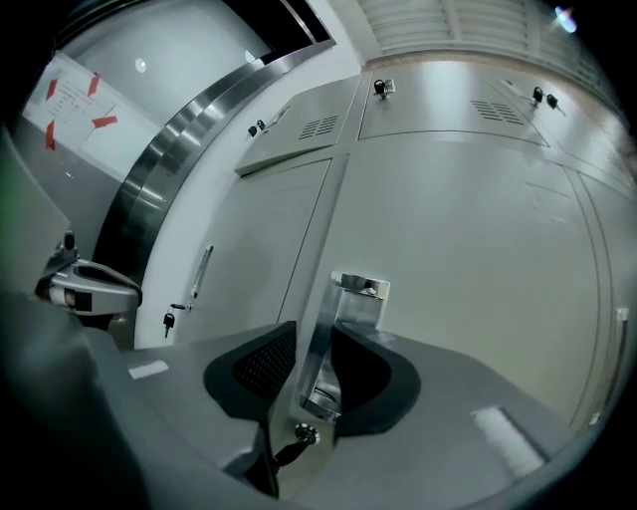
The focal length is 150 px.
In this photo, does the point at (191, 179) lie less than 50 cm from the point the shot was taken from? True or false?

True

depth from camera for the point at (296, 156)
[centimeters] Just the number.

23.3

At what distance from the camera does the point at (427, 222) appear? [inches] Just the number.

3.9

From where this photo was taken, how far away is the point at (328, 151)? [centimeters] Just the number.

19.3

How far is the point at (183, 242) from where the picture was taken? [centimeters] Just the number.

27.2

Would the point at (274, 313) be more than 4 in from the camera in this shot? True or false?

True

